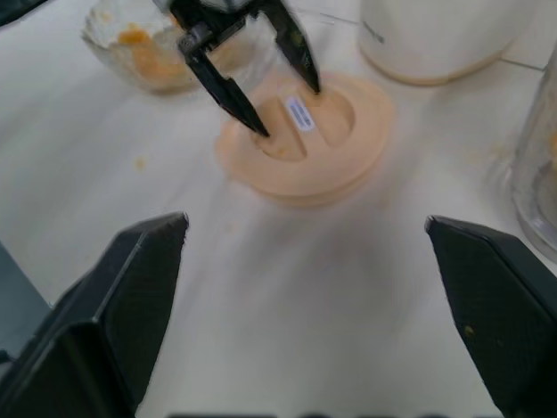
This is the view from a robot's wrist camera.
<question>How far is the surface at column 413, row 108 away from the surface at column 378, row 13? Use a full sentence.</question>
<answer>Taking depth into account, the surface at column 413, row 108 and the surface at column 378, row 13 are 8.0 centimetres apart.</answer>
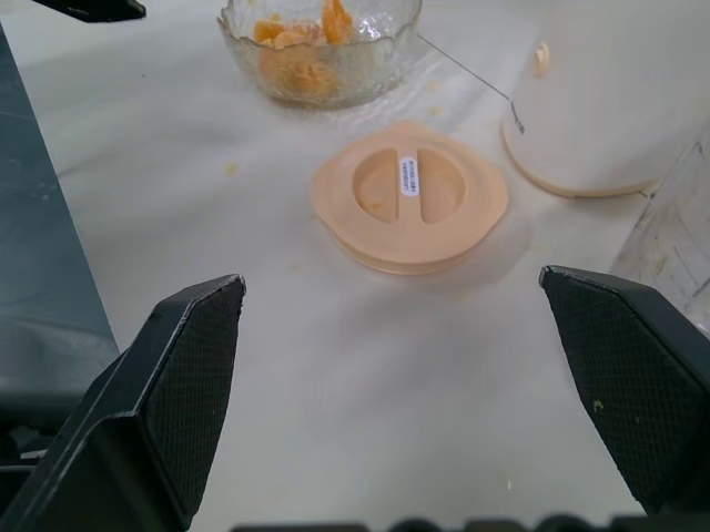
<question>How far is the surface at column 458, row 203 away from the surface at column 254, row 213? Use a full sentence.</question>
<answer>Taking depth into account, the surface at column 458, row 203 and the surface at column 254, row 213 are 15.2 centimetres apart.</answer>
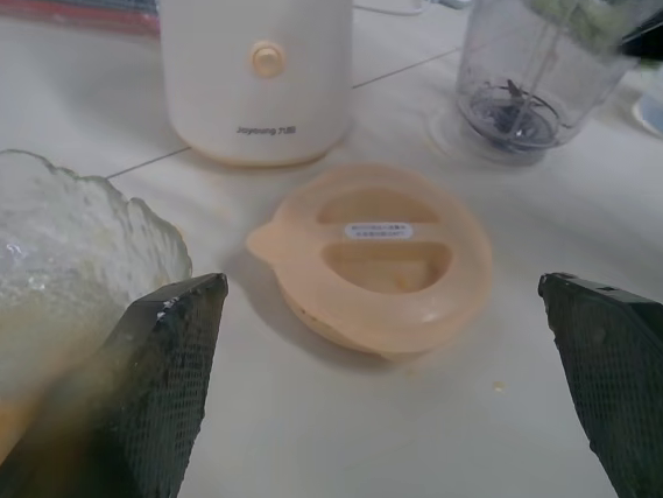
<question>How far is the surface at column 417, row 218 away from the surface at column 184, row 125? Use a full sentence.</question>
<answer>Taking depth into account, the surface at column 417, row 218 and the surface at column 184, row 125 are 16.8 centimetres apart.</answer>
